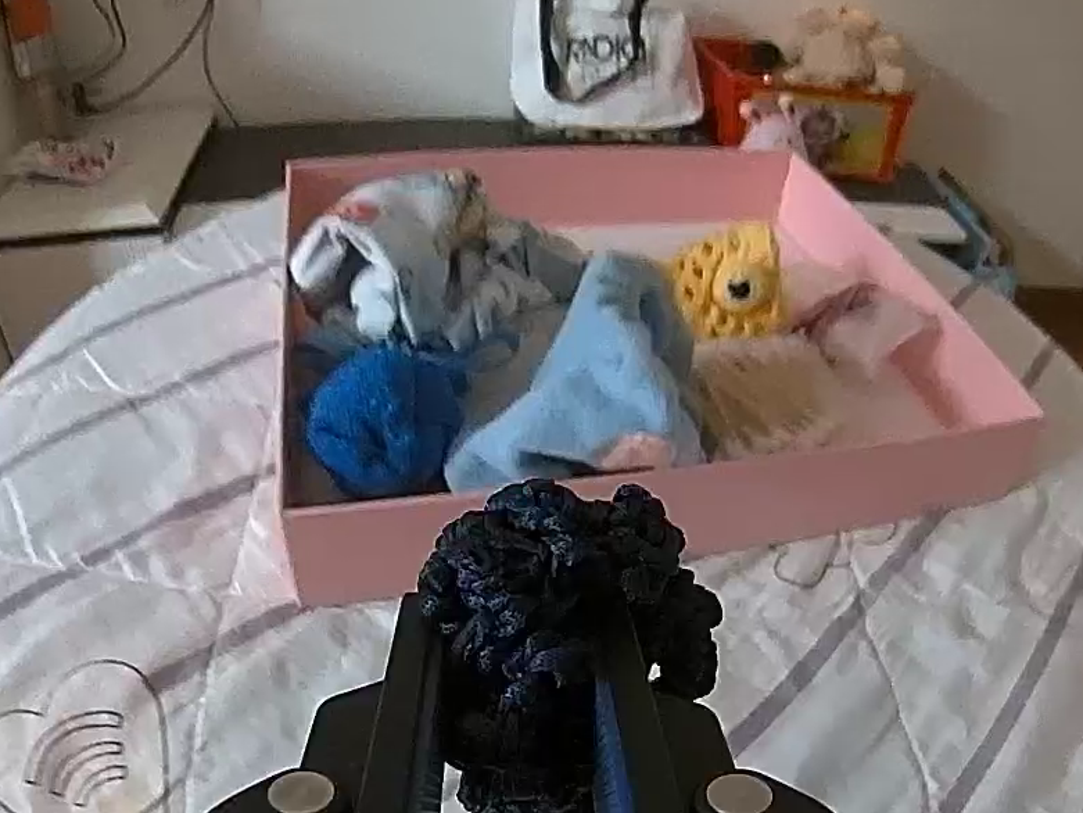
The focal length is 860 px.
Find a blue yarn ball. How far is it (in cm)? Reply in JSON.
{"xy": [376, 419], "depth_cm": 27.3}
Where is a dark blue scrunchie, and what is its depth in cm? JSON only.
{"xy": [569, 663], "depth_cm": 10.0}
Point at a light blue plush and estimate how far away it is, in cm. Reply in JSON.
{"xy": [587, 382], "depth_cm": 25.1}
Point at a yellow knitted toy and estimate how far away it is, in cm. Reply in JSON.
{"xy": [728, 279], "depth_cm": 35.6}
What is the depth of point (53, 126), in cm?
118.9
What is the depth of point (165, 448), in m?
0.32
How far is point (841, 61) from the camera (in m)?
1.22
